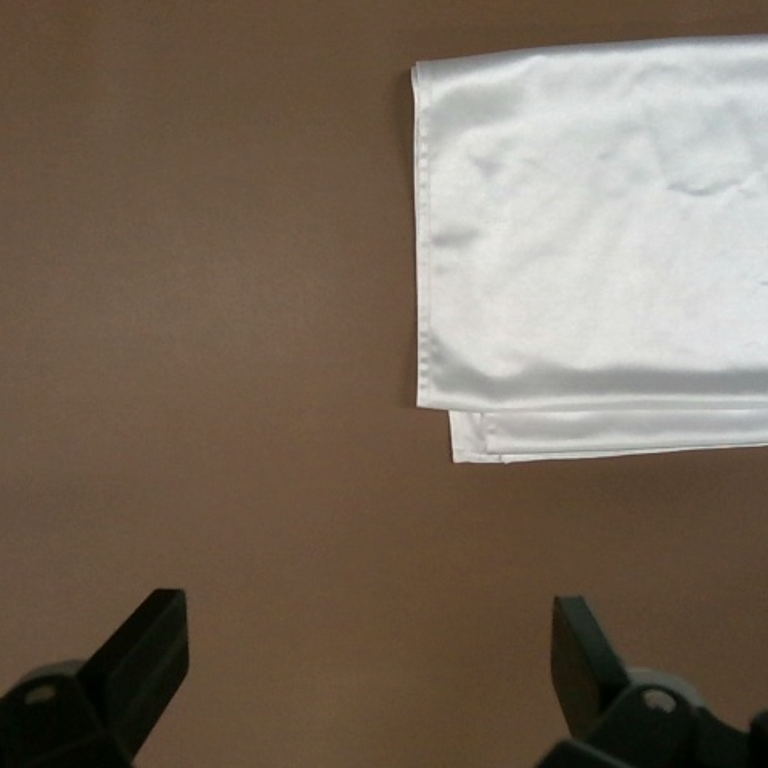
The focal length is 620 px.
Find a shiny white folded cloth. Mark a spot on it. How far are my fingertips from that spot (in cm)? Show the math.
Where the fingertips would meet: pixel (370, 624), depth ≈ 16.4 cm
Shiny white folded cloth: pixel (662, 222), depth ≈ 55.5 cm
Forward = object depth - fingertip depth = 55.5 - 16.4 = 39.1 cm
Right of the fingertips ≈ 23.7 cm
Down from the fingertips ≈ -21.1 cm
Total distance = √(forward² + right² + down²) = √(39.1² + 23.7² + (-21.1)²) = 50.4 cm
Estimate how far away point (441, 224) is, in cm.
56.1
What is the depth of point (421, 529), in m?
0.588
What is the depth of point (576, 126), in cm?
54.8
